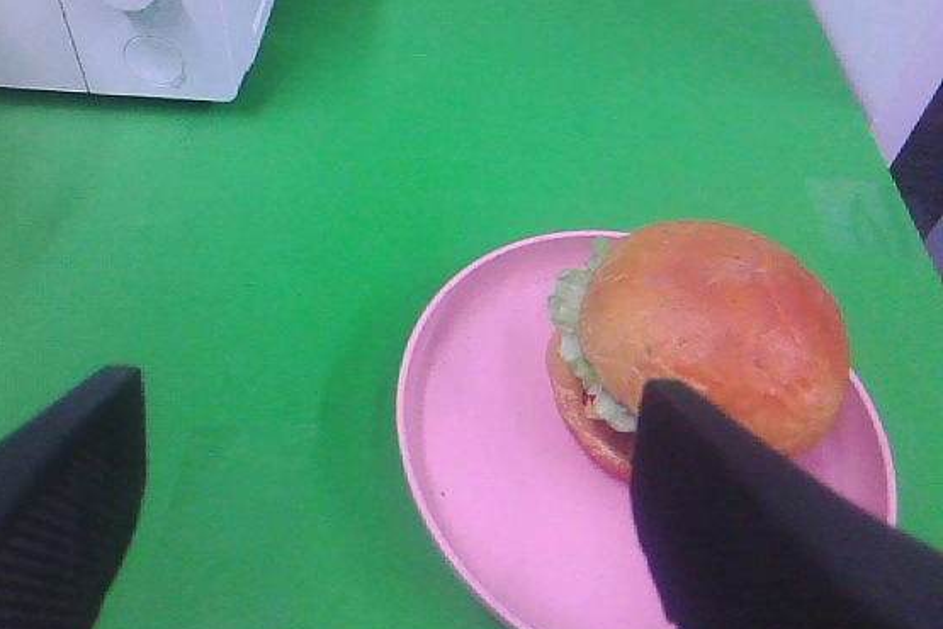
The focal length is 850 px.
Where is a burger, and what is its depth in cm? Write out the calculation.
Position in the image: (707, 305)
Endpoints: (548, 362), (843, 323)
Size in pixels = √((843 - 548)² + (362 - 323)²) = 298 px
True size ≈ 12.0 cm
Depth = focal length × true size / size in pixels = 850 × 12.0 / 298 = 34.2 cm
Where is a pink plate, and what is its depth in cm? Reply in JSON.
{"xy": [522, 512], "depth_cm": 36.3}
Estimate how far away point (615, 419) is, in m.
0.34
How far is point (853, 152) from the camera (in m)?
0.52
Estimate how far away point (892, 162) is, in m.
0.56
